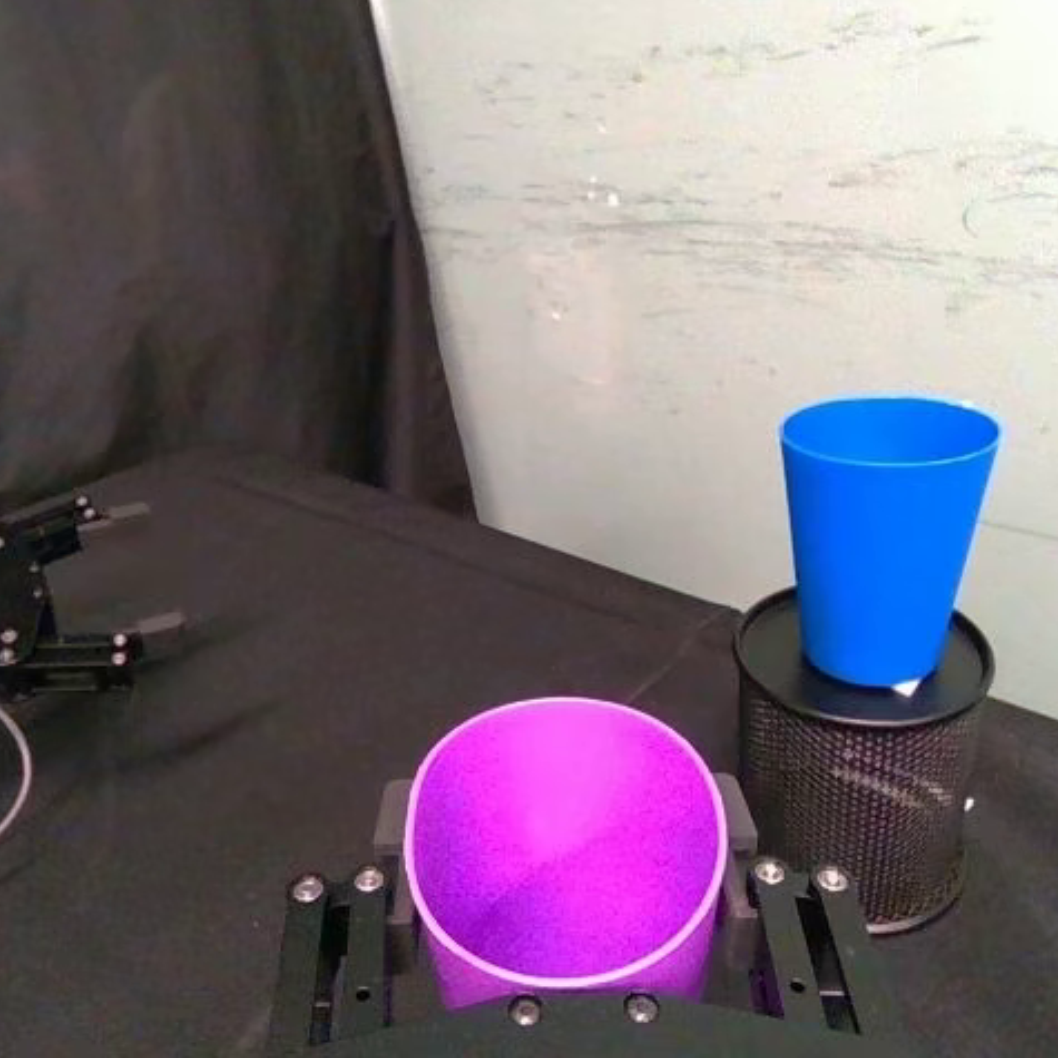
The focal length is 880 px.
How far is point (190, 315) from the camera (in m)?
0.831
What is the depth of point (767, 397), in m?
0.751
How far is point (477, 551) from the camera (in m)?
0.609
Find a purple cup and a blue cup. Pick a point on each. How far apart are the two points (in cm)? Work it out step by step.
Purple cup: pixel (566, 823), depth ≈ 16.7 cm
Blue cup: pixel (887, 473), depth ≈ 24.6 cm
Offset across the image ≈ 12.0 cm
Depth offset = 24.6 - 16.7 = 7.9 cm
Distance = √(offset across the image² + depth offset²) = √(12.0² + 7.9²) = 14.4 cm
